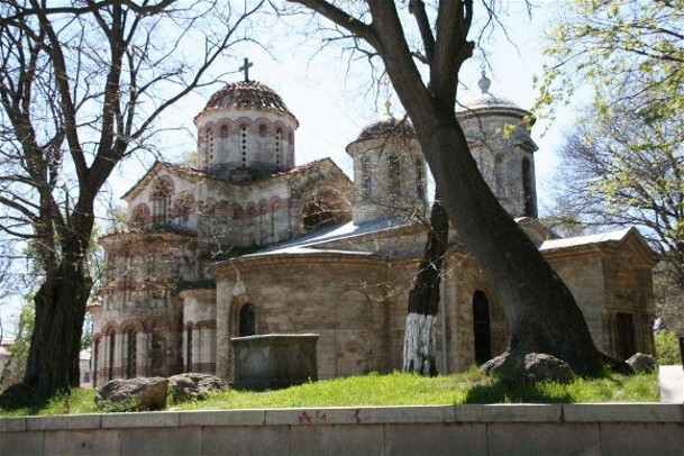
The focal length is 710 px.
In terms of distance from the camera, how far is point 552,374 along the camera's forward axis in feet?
19.6

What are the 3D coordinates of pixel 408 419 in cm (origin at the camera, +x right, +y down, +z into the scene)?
(50, 146, 538)

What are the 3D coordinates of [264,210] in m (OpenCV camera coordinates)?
(-2.56, -0.58, 23.33)

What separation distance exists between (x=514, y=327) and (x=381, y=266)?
1016cm

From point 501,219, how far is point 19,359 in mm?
32640

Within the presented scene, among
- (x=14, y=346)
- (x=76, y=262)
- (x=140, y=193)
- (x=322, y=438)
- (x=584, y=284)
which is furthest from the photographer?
(x=14, y=346)

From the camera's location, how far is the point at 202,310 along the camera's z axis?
20031mm

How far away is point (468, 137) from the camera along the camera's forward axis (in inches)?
725

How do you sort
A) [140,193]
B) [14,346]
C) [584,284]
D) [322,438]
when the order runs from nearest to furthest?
[322,438] → [584,284] → [140,193] → [14,346]

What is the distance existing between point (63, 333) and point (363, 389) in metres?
5.09

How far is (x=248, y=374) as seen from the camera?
947 centimetres

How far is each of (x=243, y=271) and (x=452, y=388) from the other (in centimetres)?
1065

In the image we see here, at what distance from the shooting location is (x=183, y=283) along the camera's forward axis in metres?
20.8

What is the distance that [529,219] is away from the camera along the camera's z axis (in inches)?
689

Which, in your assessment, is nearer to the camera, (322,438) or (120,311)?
(322,438)

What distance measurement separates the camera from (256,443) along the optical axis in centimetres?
591

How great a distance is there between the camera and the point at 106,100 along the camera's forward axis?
1073 cm

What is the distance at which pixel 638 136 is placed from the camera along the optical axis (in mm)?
16594

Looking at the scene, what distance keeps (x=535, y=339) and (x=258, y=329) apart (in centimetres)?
1020

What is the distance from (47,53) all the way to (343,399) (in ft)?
23.1

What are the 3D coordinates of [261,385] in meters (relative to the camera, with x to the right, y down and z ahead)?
(-1.04, 2.04, 9.12)

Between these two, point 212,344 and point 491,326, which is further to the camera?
point 212,344

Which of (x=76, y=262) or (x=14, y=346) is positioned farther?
(x=14, y=346)
